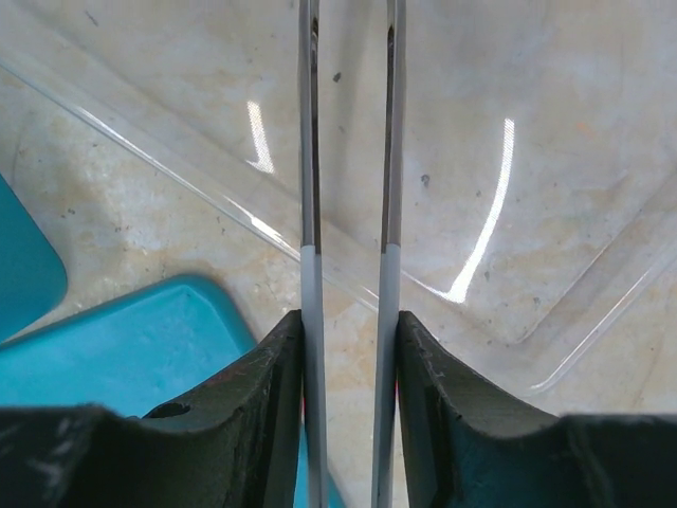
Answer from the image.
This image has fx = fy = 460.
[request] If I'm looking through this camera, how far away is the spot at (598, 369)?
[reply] ~0.234 meters
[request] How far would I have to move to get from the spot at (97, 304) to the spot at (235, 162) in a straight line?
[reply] ~0.102 meters
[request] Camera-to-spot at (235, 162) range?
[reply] ~0.211 meters
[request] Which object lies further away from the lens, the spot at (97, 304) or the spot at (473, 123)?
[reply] The spot at (97, 304)
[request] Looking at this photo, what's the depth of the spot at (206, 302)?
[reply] ~0.221 meters
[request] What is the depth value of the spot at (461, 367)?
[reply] ~0.095 meters
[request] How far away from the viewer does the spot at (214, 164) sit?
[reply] ~0.212 meters
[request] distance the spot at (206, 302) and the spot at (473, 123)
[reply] ~0.149 meters
